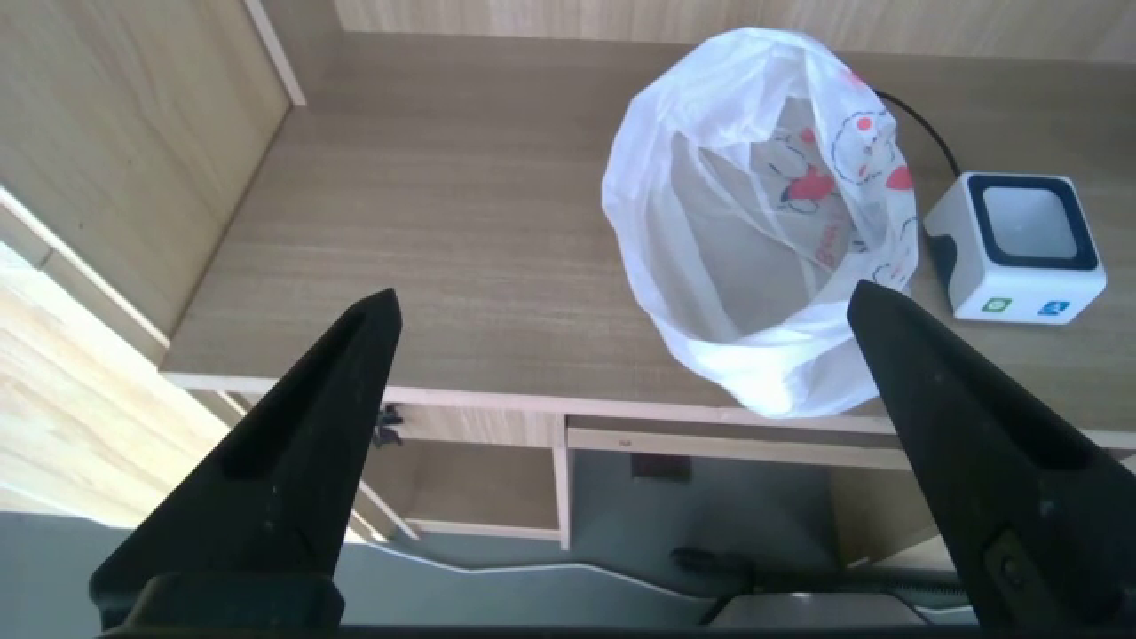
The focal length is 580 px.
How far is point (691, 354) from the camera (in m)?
0.392
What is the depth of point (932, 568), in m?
0.977
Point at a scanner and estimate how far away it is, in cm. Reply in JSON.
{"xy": [1017, 247], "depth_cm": 45.5}
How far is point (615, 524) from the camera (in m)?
1.090
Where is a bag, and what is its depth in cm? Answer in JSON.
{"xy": [764, 212], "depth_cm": 54.0}
